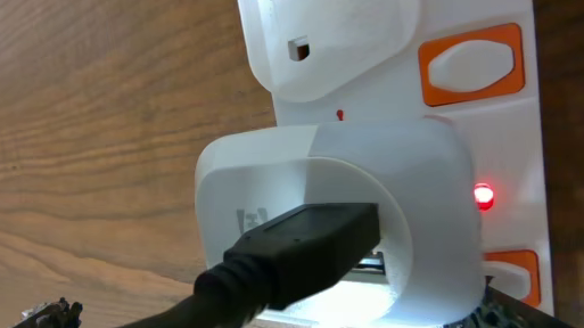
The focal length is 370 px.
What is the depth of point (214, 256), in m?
0.099
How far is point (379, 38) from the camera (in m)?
0.091
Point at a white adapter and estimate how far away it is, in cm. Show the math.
Position in the image: (326, 30)
Edge pixels: (246, 43), (408, 43)
Size in pixels = 408 - 246 = 162 px
Actual size ≈ 4.4 cm
Depth = focal length × actual size / size in pixels = 370 × 4.4 / 162 = 10.0 cm
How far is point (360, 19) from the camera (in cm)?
9.2
